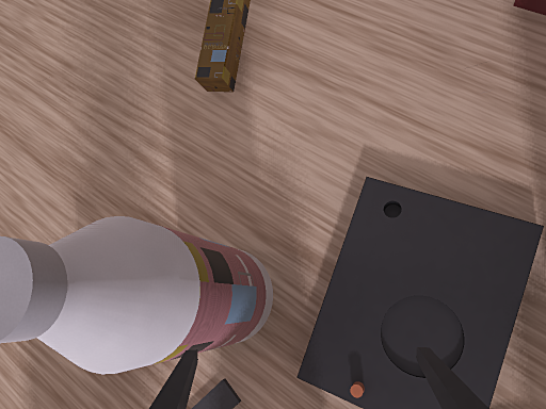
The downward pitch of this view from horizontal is 69°.
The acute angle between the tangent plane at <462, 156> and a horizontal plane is 0°.
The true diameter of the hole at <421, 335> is 43 mm.
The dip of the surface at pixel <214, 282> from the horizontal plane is 90°.
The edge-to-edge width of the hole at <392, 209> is 10 mm.
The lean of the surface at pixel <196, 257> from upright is 0°.
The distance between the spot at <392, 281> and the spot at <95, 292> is 164 mm.
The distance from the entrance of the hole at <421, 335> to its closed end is 4 mm.
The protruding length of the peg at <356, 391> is 9 mm.
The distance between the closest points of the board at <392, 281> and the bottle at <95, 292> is 31 mm.
